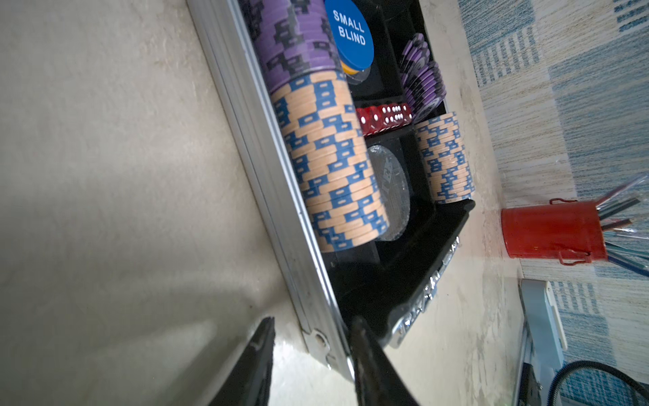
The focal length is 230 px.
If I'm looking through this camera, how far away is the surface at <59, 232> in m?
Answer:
The camera is 0.068 m from the surface at <59, 232>.
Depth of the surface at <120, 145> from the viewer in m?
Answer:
Somewhere near 0.080 m.
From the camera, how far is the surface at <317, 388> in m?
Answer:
Somewhere near 0.119 m.
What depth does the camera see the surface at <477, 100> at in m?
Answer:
0.443 m from the camera.
